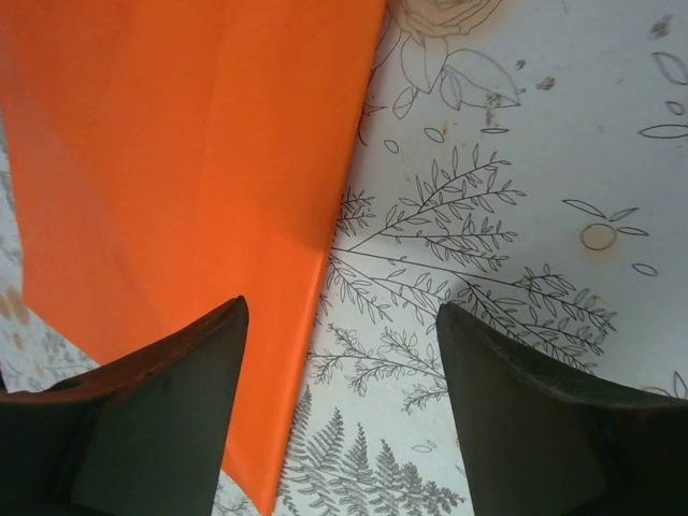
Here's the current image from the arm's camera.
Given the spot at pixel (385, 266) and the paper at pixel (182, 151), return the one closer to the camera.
The spot at pixel (385, 266).
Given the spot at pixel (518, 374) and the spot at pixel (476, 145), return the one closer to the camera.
The spot at pixel (518, 374).
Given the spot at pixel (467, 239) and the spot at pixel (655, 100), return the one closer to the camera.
The spot at pixel (655, 100).
